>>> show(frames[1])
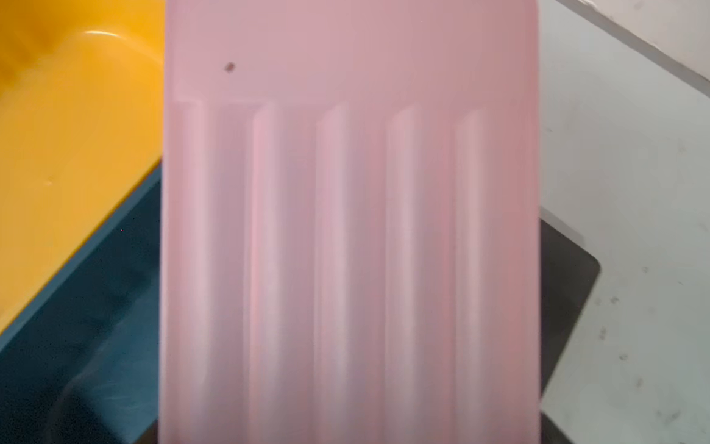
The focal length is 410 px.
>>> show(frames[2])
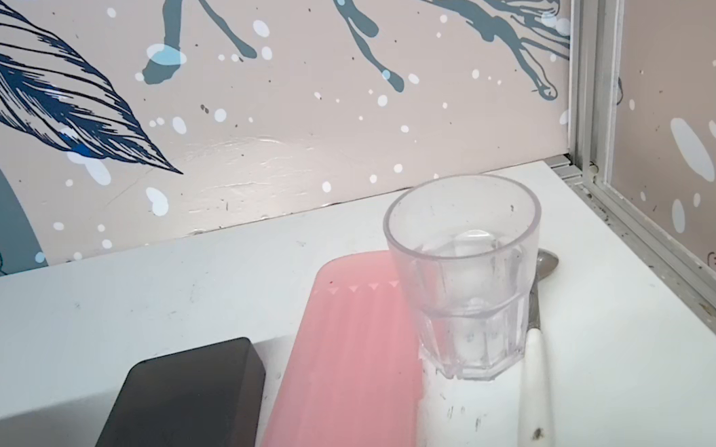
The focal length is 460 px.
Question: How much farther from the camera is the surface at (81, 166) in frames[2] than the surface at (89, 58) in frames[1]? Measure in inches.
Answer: 9.2

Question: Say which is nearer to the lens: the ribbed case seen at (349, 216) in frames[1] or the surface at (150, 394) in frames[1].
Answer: ribbed case seen at (349, 216) in frames[1]

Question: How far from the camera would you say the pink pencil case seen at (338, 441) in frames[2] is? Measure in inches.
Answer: 9.8

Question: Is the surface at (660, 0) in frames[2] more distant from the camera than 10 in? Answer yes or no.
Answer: yes

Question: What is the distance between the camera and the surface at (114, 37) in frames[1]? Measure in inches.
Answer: 11.6

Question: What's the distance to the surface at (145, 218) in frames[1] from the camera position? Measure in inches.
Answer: 8.5

